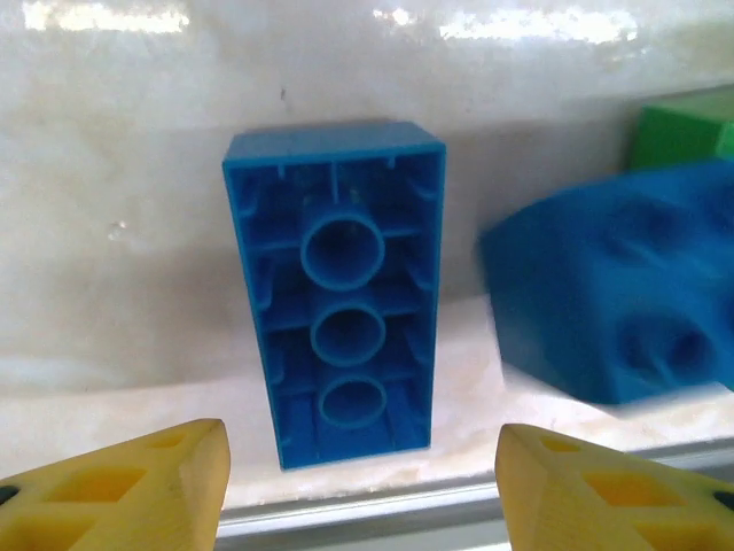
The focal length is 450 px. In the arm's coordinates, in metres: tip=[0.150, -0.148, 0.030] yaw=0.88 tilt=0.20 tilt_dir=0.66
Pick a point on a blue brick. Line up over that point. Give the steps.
Blue brick: at (338, 299)
Spot straight below the gripper: (361, 438)
Offset right in the image ≈ -0.004 m
Offset up in the image ≈ 0.033 m
Image right, in the arm's axes = (cos(yaw), sin(yaw)) = (cos(0.88), sin(0.88)) = (0.637, 0.771)
Image up, in the arm's axes = (-sin(yaw), cos(yaw)) = (-0.771, 0.637)
Move = offset right * image right + offset up * image up = -0.004 * (0.637, 0.771) + 0.033 * (-0.771, 0.637) = (-0.028, 0.018) m
Goal = tip + move = (0.150, -0.148) + (-0.028, 0.018) = (0.122, -0.130) m
Distance to move = sqrt((-0.028)^2 + 0.018^2) = 0.033 m
Lined up before the move (within 0.02 m)? 0.033 >= 0.02, so no
